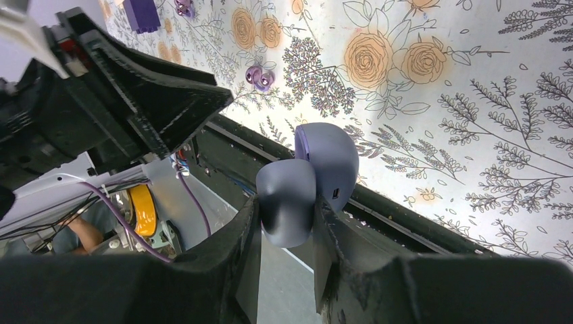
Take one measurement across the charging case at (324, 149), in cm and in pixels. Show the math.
Physical size ≈ 4.2 cm
Edge pixels: (308, 123), (351, 193)
Size in the image = √((351 − 308)² + (193 − 123)²) = 82 px
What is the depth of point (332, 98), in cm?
25.1
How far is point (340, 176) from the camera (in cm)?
13.6
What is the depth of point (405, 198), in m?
0.24
